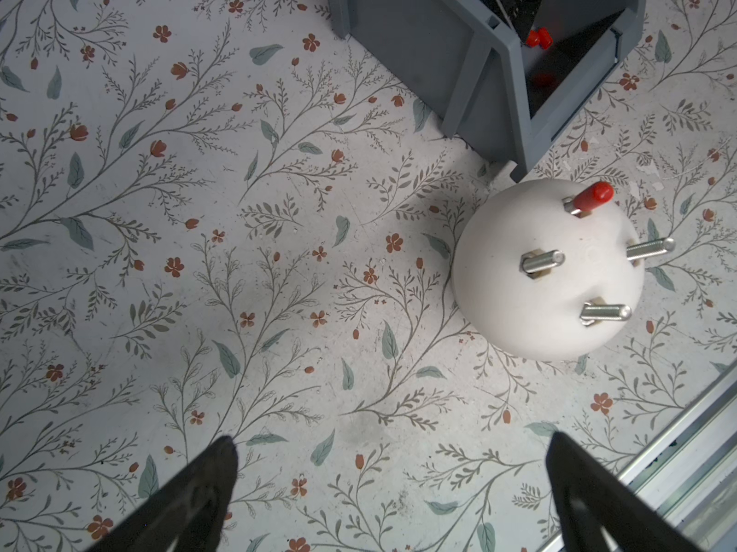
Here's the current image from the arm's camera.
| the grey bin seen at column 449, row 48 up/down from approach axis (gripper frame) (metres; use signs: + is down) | -0.12 |
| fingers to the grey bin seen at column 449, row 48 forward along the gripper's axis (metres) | 0.20 |
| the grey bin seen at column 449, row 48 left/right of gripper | right |
